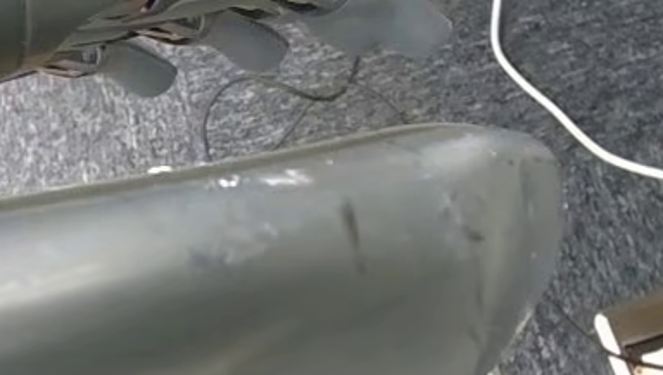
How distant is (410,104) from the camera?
0.776 metres

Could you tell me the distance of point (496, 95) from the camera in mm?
766

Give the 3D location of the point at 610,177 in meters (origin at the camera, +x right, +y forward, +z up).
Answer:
(0.258, 0.725, 0.009)

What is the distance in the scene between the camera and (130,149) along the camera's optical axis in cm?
79.7

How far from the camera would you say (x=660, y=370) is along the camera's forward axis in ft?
2.167

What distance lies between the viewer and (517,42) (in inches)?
30.71

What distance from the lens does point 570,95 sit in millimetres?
755

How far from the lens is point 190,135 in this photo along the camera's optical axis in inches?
31.24

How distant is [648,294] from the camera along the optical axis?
0.686m

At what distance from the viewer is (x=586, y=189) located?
2.376 ft
